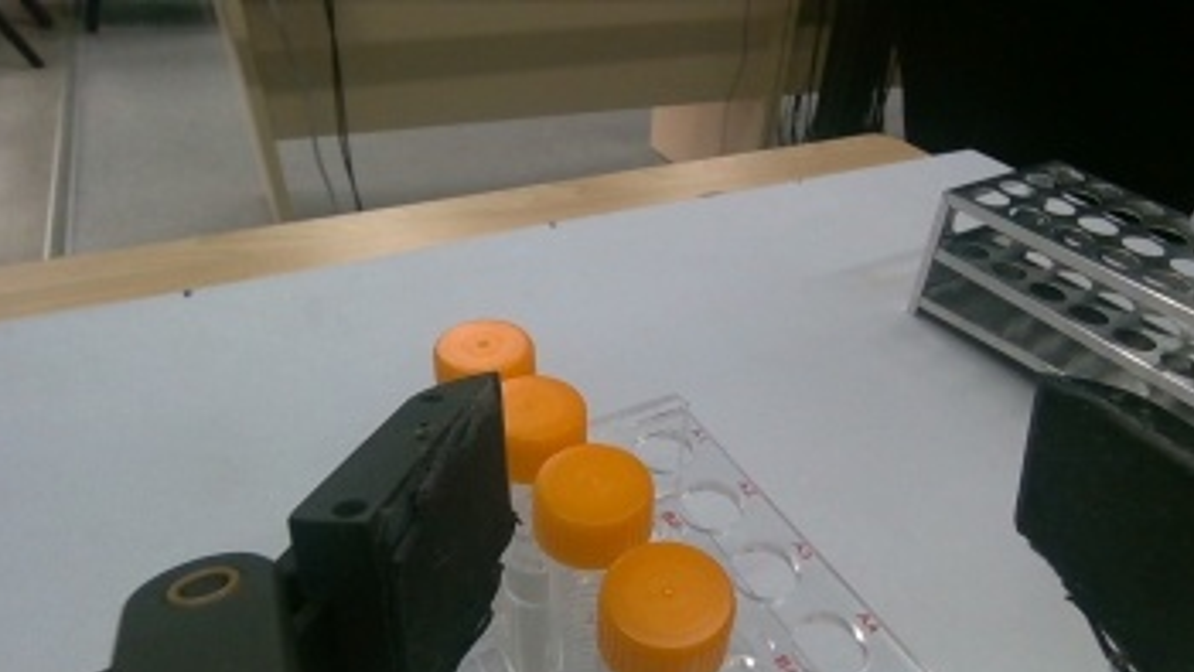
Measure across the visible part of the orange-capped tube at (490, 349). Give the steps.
True span ~ 2.0 cm
Edges: (433, 352), (532, 347)
Span in the image = sqrt((532 - 433)**2 + (352 - 347)**2) = 99 px
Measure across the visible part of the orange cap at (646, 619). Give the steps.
True span ~ 1.9 cm
Edges: (598, 619), (731, 619)
Span in the image = 731 - 598 = 133 px
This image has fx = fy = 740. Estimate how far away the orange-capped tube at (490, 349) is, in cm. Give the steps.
Depth = focal length * true span / span in the image = 740 * 2.0 / 99 = 14.9 cm
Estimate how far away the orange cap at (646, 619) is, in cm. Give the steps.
Depth = focal length * true span / span in the image = 740 * 1.9 / 133 = 10.6 cm
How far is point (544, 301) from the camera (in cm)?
39.1
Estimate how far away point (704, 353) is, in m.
0.37
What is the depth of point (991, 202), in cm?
37.2
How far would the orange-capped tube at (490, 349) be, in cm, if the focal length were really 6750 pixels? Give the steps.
Depth = focal length * true span / span in the image = 6750 * 2.0 / 99 = 136.4 cm
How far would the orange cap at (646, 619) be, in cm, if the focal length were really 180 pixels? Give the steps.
Depth = focal length * true span / span in the image = 180 * 1.9 / 133 = 2.6 cm
